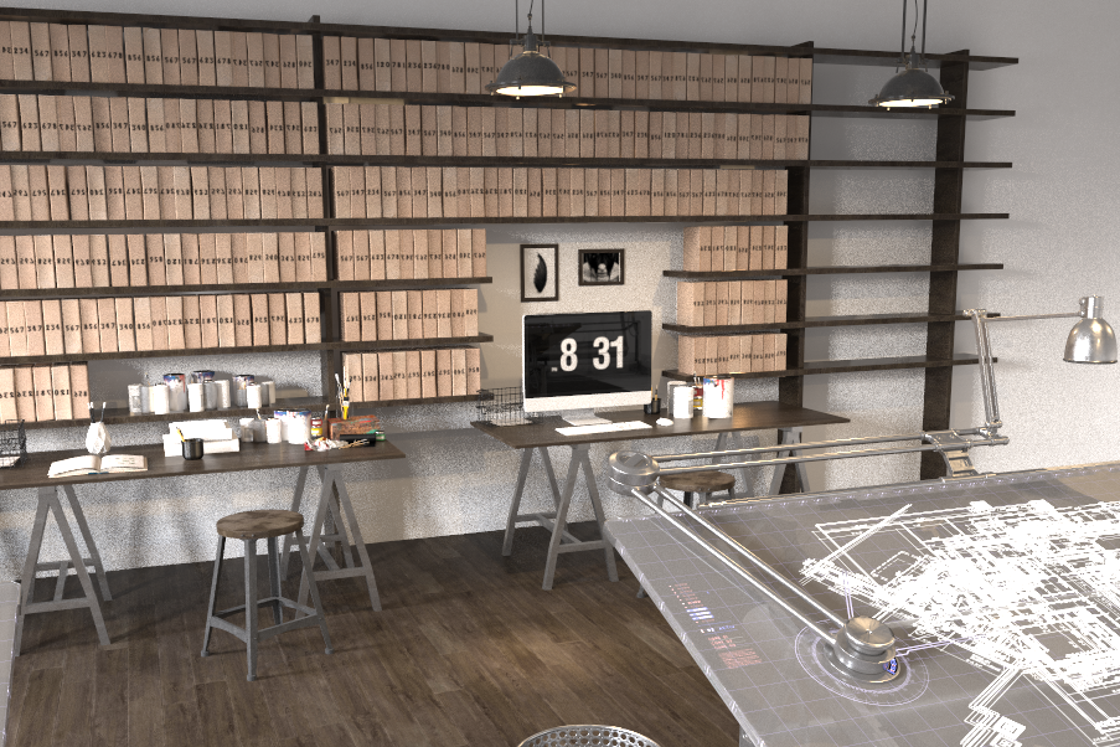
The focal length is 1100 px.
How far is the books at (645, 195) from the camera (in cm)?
539.0
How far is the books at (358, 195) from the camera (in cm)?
493.7
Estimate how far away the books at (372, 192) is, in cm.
496.1
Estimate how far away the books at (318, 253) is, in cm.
492.5
